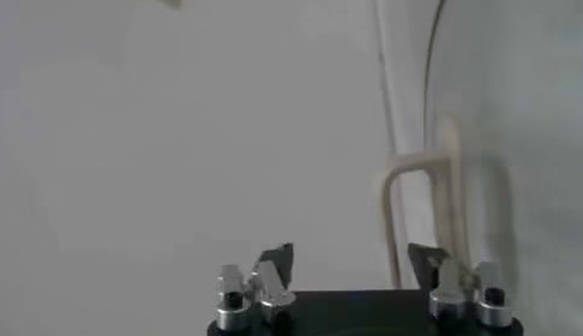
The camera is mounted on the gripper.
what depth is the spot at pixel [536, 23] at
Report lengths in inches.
Approx. 6.1 inches
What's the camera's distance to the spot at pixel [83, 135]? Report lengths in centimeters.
Approx. 55.9 centimeters
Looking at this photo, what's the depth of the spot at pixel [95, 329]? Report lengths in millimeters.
Approx. 596 millimeters
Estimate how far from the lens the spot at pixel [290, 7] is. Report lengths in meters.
Approx. 0.524 meters
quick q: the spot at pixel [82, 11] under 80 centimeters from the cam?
Yes
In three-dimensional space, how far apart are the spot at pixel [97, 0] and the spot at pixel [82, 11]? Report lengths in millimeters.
Approx. 25 millimeters
